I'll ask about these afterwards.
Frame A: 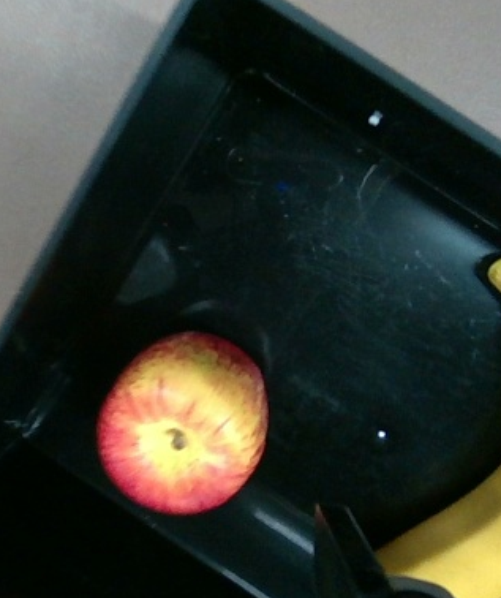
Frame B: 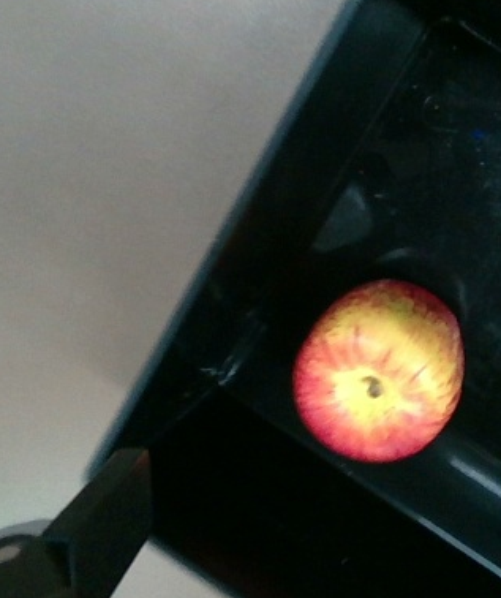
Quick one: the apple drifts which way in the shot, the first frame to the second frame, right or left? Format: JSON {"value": "right"}
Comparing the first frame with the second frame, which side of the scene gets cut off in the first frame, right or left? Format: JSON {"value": "left"}
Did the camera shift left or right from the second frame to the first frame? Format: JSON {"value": "right"}
